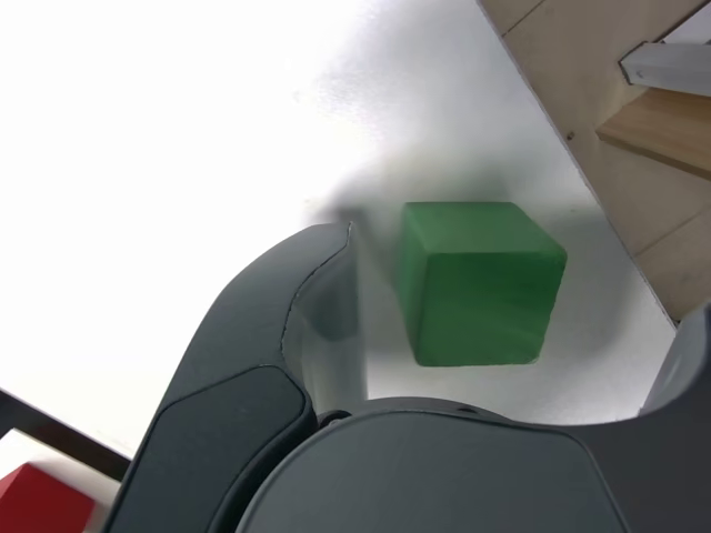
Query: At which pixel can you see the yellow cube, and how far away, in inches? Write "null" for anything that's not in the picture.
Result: null
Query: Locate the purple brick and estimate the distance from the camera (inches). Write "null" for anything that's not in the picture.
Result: null
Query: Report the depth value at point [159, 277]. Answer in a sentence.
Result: The range from the camera to point [159, 277] is 6.3 inches.
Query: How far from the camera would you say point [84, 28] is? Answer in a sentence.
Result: The estimated depth of point [84, 28] from the camera is 4.8 inches.
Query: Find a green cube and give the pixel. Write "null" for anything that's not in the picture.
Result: [481, 282]
